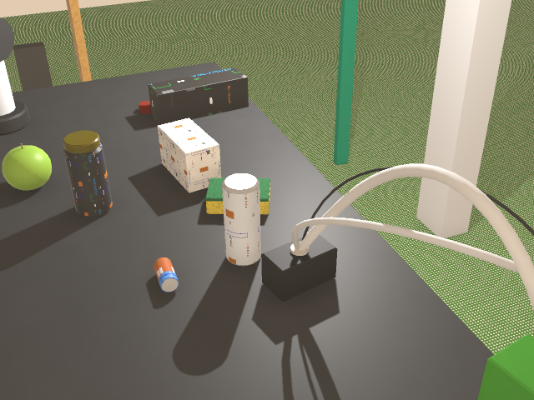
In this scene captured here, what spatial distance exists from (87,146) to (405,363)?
1.885 feet

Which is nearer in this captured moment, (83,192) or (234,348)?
(234,348)

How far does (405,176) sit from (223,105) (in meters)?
0.793

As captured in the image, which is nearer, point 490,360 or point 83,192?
point 490,360

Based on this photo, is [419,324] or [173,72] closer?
[419,324]

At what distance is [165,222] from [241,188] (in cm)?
22.1

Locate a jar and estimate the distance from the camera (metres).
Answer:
[88, 172], 1.013 metres

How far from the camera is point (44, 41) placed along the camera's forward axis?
15.166 feet

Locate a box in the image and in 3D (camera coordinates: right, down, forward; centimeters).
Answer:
(189, 154), at (-13.2, -7.8, 108.6)

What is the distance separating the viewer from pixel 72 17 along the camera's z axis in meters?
2.999

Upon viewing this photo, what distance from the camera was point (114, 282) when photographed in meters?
0.919

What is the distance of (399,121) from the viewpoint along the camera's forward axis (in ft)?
11.210

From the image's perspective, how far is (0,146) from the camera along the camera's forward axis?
1.285 meters

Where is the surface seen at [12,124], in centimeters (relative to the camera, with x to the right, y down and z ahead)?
(-53.1, -15.7, 132.4)

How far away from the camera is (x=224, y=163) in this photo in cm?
121.2

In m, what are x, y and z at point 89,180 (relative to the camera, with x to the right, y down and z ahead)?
(-0.285, -0.031, 1.021)

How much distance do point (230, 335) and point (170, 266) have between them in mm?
150

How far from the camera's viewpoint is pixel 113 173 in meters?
1.185

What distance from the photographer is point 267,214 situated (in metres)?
1.062
